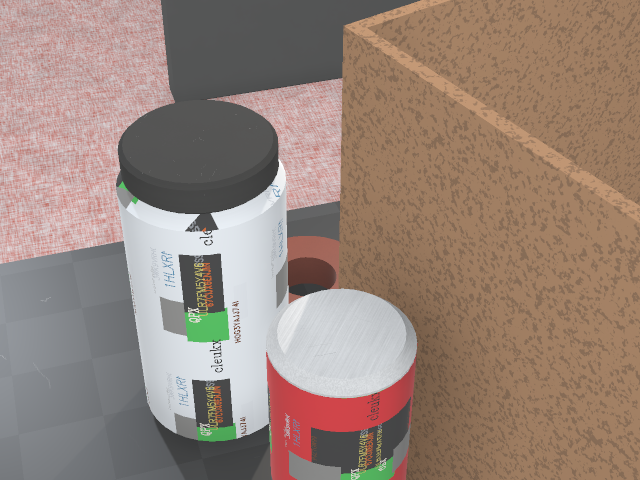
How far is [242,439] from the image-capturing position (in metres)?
0.50

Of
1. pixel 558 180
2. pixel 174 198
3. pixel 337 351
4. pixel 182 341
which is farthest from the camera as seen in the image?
pixel 182 341

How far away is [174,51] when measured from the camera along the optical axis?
2.29 metres

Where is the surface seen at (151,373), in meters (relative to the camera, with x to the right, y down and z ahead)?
(-0.077, 0.061, 0.480)

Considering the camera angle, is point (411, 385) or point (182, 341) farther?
point (182, 341)

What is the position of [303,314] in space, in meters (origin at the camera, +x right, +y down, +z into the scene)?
(-0.006, 0.026, 0.371)

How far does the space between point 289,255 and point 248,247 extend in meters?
0.15

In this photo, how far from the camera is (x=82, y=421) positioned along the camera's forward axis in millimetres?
507

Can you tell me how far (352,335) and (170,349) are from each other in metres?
0.12

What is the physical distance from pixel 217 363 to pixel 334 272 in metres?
0.13

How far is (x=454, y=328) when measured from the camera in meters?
0.37

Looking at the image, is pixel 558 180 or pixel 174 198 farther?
pixel 174 198

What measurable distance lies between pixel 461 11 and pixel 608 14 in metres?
0.09

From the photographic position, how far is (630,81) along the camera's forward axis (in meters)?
0.47

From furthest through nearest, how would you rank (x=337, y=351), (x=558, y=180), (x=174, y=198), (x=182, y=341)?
(x=182, y=341) → (x=174, y=198) → (x=337, y=351) → (x=558, y=180)

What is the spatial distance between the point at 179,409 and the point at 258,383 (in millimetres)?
39

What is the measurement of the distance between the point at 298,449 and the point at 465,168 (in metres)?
0.12

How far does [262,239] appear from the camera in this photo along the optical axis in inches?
16.88

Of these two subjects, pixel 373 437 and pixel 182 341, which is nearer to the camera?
pixel 373 437

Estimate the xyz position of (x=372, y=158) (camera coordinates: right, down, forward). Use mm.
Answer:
(19, -29, 373)

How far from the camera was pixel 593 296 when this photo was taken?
11.77 inches

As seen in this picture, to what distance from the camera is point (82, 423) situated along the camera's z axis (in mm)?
506

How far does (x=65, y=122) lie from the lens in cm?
231.5
